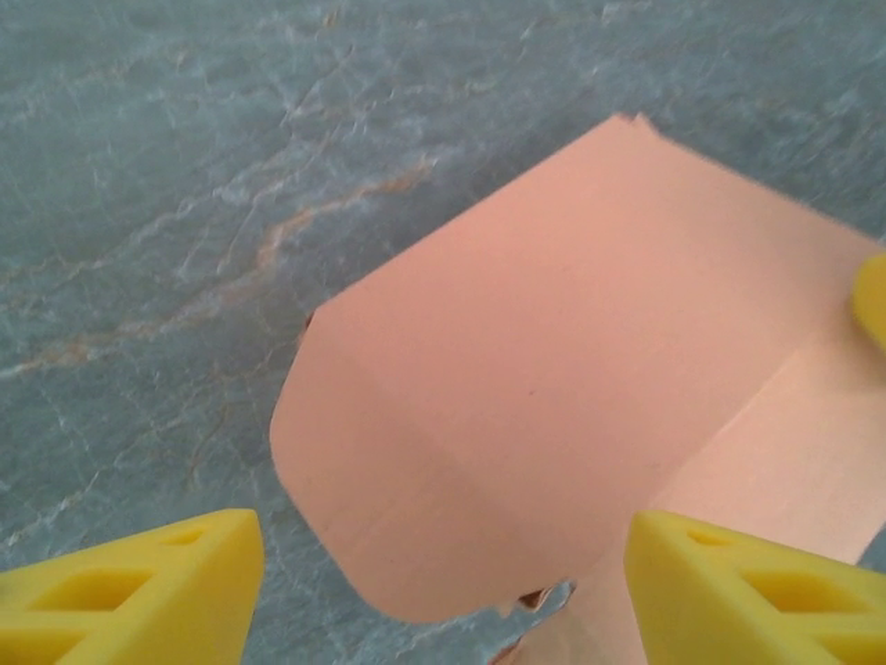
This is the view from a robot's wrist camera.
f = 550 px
The lateral offset of the salmon paper box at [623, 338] from the gripper fingertips is 1.9 inches right.
Along where the gripper points, the separation between its tips and the salmon paper box is 2.5 inches.
